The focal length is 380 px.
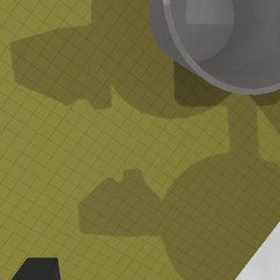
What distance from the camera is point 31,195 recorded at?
0.271 meters

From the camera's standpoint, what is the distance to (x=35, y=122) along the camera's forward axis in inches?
10.32

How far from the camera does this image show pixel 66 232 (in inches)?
11.03

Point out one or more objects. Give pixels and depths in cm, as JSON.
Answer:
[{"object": "cup", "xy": [247, 8], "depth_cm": 25.0}]

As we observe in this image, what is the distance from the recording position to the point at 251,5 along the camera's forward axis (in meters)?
0.246

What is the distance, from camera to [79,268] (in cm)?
28.7

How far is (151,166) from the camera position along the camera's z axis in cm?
28.2

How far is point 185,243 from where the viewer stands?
29.9cm

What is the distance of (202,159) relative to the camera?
28.8 centimetres
